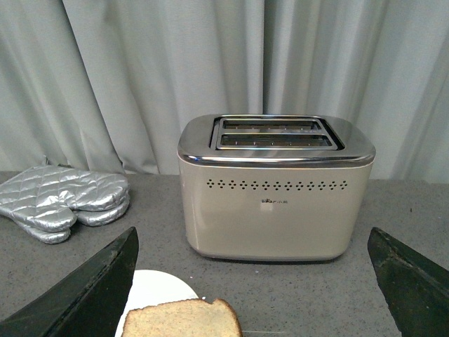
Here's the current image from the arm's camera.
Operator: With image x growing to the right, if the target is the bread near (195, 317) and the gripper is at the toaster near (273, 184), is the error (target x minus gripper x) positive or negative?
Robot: Negative.
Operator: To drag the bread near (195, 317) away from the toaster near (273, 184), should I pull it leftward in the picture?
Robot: Yes.
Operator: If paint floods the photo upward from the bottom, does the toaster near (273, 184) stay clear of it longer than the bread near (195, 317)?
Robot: Yes.
